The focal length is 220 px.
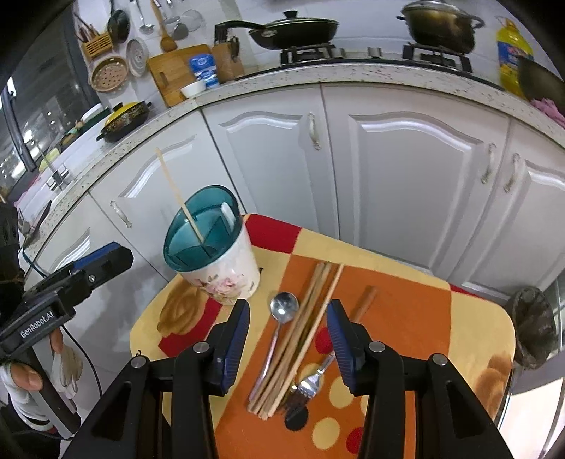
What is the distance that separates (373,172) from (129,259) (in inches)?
22.04

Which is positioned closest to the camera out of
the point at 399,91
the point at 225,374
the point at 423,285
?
the point at 225,374

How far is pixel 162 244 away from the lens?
66.7 centimetres

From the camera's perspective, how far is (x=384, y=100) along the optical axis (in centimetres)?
34.8

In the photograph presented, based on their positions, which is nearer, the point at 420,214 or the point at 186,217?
the point at 186,217

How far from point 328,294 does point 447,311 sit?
0.589ft

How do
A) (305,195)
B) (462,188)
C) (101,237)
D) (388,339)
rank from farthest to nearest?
(305,195) → (101,237) → (462,188) → (388,339)

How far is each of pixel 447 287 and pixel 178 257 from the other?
39.2 centimetres

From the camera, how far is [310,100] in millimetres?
438

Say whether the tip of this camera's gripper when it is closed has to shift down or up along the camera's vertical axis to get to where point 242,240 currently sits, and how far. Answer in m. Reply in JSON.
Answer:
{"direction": "up", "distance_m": 0.049}

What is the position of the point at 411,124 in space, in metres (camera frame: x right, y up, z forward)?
(0.277, 0.276, 0.357)

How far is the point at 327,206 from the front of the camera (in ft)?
2.319

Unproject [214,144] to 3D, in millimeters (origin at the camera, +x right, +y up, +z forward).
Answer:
(-266, 405, 727)

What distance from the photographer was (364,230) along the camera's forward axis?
0.696 m

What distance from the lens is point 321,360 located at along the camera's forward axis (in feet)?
0.799

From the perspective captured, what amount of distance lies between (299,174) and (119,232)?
23.38 inches

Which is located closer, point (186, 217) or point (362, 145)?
point (186, 217)

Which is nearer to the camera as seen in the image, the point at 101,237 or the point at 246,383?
the point at 246,383

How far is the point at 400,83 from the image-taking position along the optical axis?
0.281 meters

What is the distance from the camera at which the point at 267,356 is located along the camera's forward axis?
0.260 m

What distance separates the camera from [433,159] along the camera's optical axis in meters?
0.385

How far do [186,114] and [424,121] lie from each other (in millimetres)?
698

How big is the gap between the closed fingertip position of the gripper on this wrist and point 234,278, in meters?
0.161

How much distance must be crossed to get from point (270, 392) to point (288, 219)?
0.724m

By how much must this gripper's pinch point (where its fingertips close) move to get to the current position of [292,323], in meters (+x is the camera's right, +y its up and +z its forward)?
(0.009, -0.060, 0.149)

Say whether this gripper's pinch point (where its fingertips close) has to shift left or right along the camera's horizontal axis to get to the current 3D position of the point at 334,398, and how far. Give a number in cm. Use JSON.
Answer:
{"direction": "right", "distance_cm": 5.8}

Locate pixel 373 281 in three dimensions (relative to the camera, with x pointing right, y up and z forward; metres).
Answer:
(0.128, -0.045, 0.295)
